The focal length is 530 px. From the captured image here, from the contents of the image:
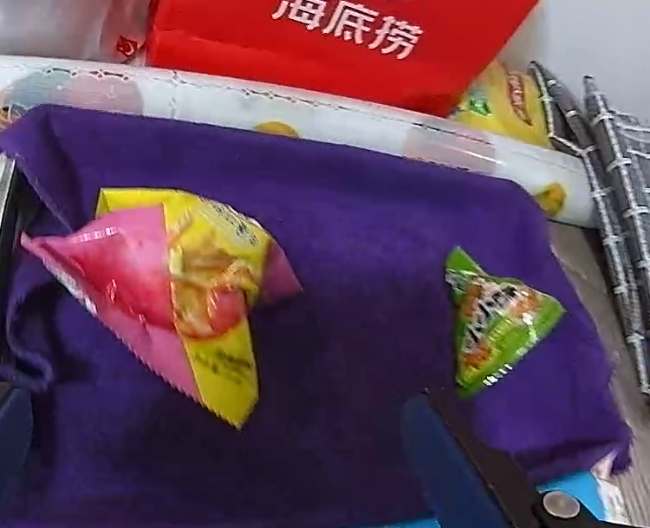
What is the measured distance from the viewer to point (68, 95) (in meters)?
0.239

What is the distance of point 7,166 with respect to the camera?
0.808 feet

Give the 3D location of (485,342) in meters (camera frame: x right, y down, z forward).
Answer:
(0.088, 0.042, 0.278)

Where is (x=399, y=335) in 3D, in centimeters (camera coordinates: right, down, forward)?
(4.2, 3.9, 28.9)

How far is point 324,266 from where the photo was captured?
294 millimetres

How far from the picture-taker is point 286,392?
0.241 meters

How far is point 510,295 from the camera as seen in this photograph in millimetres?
276

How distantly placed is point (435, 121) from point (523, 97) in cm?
18.2

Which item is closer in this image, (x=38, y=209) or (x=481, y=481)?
(x=481, y=481)

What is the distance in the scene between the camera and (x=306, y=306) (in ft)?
0.899

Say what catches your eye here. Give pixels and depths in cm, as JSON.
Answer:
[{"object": "green packet", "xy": [495, 322], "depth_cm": 27.7}, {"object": "purple cloth", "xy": [295, 440], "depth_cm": 22.9}, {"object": "pink-and-yellow packet", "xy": [191, 301], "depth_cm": 19.2}, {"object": "printed roll", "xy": [209, 97], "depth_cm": 27.5}]

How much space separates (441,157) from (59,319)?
25.9cm

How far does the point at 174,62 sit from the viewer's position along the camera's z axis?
312 millimetres

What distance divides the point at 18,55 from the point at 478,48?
293 mm

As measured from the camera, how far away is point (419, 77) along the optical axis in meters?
0.352

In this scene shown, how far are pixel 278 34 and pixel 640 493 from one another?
1.321ft

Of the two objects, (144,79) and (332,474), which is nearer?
(332,474)

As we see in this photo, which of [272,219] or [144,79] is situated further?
[272,219]
